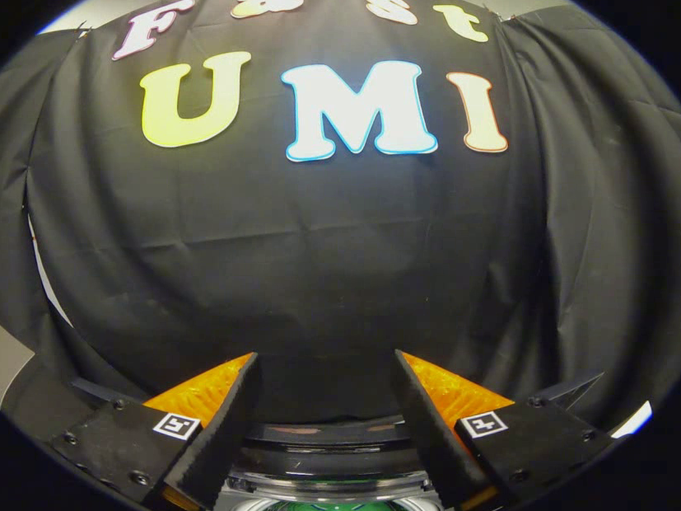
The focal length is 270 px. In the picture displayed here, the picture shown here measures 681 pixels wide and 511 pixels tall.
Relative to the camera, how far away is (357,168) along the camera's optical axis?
0.59m

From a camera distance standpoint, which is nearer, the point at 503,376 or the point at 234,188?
the point at 234,188

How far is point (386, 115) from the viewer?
0.56m

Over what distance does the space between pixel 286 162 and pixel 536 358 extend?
93.4cm

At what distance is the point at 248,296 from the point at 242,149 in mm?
406

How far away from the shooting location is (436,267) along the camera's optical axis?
0.68m

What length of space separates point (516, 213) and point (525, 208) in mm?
36

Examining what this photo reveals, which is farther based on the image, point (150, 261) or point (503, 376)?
point (503, 376)

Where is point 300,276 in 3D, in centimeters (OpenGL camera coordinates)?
(-9.4, -5.7, -63.4)

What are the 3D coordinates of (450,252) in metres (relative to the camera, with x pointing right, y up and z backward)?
(0.295, 0.009, -0.680)

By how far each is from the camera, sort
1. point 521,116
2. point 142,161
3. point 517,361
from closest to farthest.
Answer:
point 142,161 < point 521,116 < point 517,361

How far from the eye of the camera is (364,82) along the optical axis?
532mm

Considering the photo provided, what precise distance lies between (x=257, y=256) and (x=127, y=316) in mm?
470

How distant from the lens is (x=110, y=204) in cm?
50.7

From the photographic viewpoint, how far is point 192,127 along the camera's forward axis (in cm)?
51.9

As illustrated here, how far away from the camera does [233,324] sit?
643mm

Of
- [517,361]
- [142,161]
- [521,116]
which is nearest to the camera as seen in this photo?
[142,161]

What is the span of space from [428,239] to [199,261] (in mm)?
574

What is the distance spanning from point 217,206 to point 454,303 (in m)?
0.70

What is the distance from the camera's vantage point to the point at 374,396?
76.4 cm

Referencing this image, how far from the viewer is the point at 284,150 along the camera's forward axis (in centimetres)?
56.9

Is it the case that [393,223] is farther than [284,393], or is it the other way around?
[284,393]

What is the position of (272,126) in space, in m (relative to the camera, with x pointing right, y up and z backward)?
(-0.158, 0.348, -0.552)
